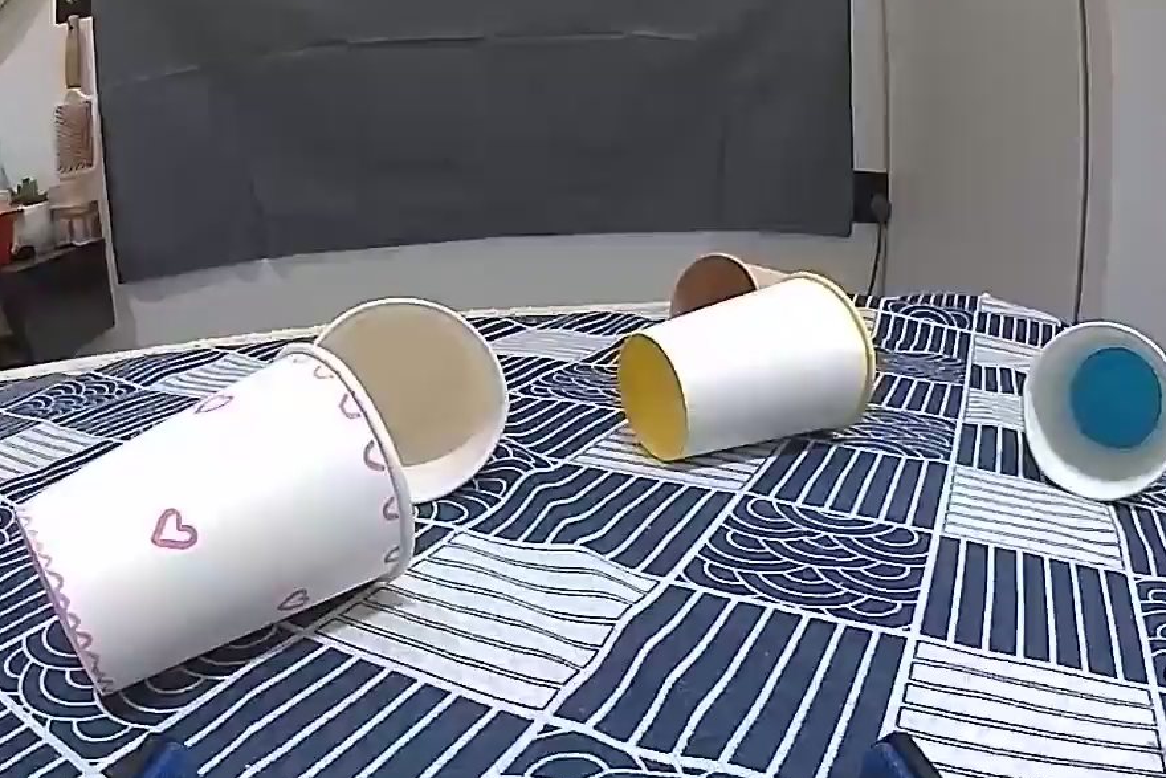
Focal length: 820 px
(1) If you use the white fridge @ [1081, 100] as a reference, is the heart-print cup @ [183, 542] on the left or the right in the photo?
Solution: left
(2) I'm curious, is the heart-print cup wider than 4 centimetres? Reply YES or NO.
Solution: YES
(3) Which direction in the image, down or up, should the white fridge @ [1081, 100] be moved toward the heart-print cup?
Solution: down
(4) Using the heart-print cup as the baseline, is the white fridge @ [1081, 100] farther from the camera or closer to it?
Solution: farther
